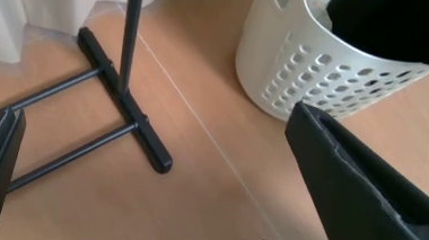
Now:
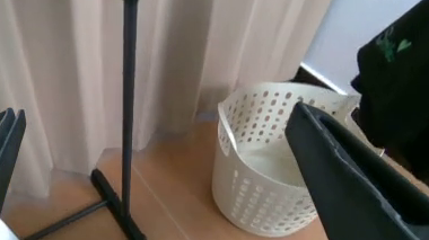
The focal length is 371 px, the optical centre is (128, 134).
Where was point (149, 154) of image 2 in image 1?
[156, 12]
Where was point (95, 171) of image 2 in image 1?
[83, 31]
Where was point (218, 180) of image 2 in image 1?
[253, 48]
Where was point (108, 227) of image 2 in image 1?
[98, 102]
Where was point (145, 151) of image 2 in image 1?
[151, 7]
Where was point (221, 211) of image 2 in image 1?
[245, 90]
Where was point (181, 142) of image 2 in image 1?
out of view
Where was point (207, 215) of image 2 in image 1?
[226, 95]
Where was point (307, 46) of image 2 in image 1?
out of view
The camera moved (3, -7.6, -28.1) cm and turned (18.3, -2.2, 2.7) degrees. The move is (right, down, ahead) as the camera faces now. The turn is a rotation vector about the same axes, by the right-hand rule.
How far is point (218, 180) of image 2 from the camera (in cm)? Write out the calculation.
Match in image 1: (253, 48)
Lens distortion: small
Corrected for the turn = (253, 48) rotated by (-18.3, 2.2, -2.7) degrees = (265, 162)
Shift in x = 265 - 218 = 47 px
Pixels from centre = 265 - 128 = 137 px
Depth = (focal length * move right - pixels from centre * move ahead) / shift = (371 * 3 - 137 * (-28.1)) / 47 = (1113 - (-3849.7)) / 47 = 4962.7 / 47 = 105.6 cm
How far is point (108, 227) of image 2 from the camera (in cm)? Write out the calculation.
Match in image 1: (98, 102)
Lens distortion: small
Corrected for the turn = (98, 102) rotated by (-18.3, 2.2, -2.7) degrees = (113, 223)
Shift in x = 113 - 108 = 5 px, too small to triangulate
Depth ~ 112.0 cm
